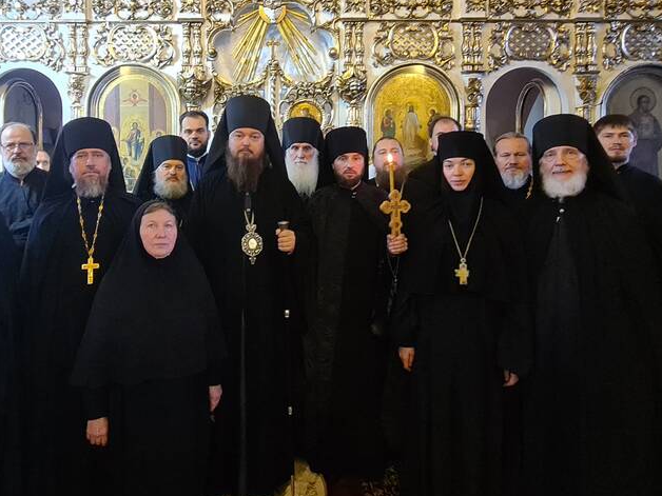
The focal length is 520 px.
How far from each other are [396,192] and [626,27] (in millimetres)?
8203

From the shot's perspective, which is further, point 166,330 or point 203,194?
point 203,194

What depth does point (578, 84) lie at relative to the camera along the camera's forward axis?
912 centimetres

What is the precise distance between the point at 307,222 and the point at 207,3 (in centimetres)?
629

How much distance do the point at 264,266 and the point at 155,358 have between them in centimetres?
110

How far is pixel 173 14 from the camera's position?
8222 millimetres

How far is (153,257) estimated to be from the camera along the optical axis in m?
2.67

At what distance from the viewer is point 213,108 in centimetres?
852

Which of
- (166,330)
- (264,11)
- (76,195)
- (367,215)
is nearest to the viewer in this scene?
(166,330)

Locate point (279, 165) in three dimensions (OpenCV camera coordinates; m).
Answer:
(-0.38, -0.60, 3.69)

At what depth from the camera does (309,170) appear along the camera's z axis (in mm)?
4568

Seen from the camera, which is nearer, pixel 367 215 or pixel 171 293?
pixel 171 293

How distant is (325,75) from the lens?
28.2 feet

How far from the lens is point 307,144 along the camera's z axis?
4.49 metres

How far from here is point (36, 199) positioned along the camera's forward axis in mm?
4535

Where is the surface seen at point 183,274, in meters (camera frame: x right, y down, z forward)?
(-0.80, 0.14, 2.75)

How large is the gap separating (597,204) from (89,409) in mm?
2998

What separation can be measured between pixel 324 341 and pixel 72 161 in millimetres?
2288

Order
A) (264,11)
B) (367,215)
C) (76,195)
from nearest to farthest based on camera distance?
(76,195)
(367,215)
(264,11)

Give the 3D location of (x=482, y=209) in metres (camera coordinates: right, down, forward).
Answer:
(0.91, -0.26, 3.34)

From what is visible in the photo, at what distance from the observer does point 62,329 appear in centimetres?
298

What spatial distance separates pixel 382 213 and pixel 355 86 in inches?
196

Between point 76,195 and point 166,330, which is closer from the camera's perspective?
point 166,330
